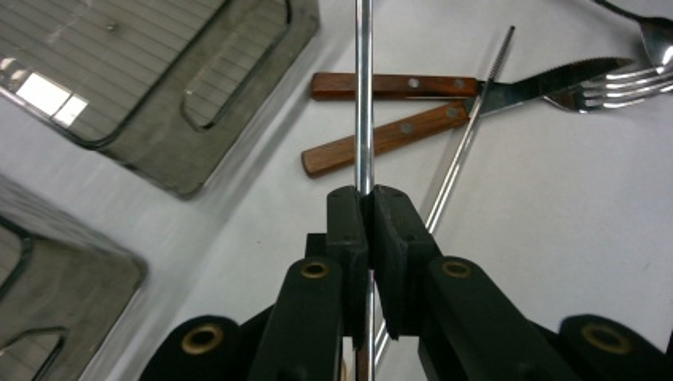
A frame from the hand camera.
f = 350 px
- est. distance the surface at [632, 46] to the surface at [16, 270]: 332mm
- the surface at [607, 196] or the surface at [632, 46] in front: The surface at [607, 196]
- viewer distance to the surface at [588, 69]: 202mm
